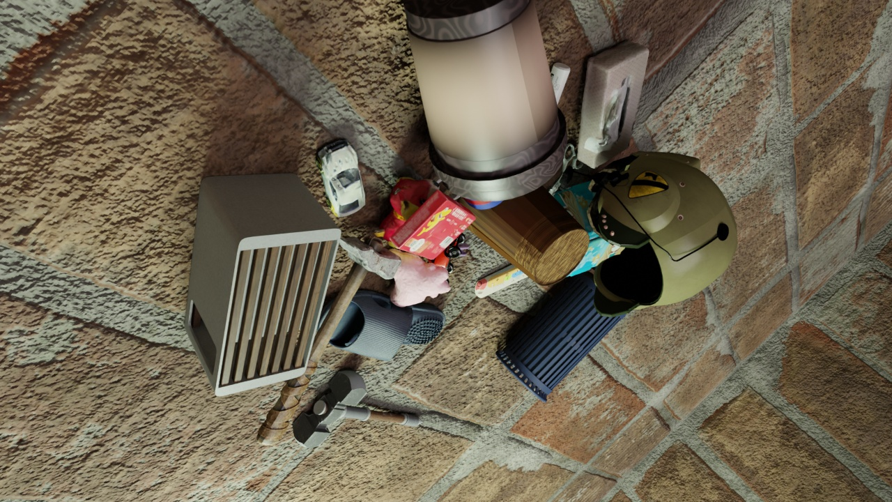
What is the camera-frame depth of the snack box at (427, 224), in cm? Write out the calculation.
Edges: (455, 200), (406, 252)
True size across the line of sight ≈ 9.5 cm
Apparent size = √((455 - 406)² + (252 - 200)²) = 71 px
Focal length ≈ 640 px
Depth = focal length × true size / apparent size = 640 × 9.5 / 71 = 85.6 cm
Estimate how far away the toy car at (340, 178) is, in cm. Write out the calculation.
Edges: (332, 140), (352, 214)
True size across the line of sight ≈ 9.4 cm
Apparent size = √((352 - 332)² + (214 - 140)²) = 77 px
Depth = focal length × true size / apparent size = 640 × 9.4 / 77 = 78.1 cm
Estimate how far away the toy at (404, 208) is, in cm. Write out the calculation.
Edges: (429, 180), (377, 236)
True size across the line of sight ≈ 10.5 cm
Apparent size = √((429 - 377)² + (236 - 180)²) = 76 px
Depth = focal length × true size / apparent size = 640 × 10.5 / 76 = 88.4 cm
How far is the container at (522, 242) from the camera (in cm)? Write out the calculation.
Edges: (471, 209), (560, 280)
True size across the line of sight ≈ 16.7 cm
Apparent size = √((560 - 471)² + (280 - 209)²) = 114 px
Depth = focal length × true size / apparent size = 640 × 16.7 / 114 = 93.8 cm
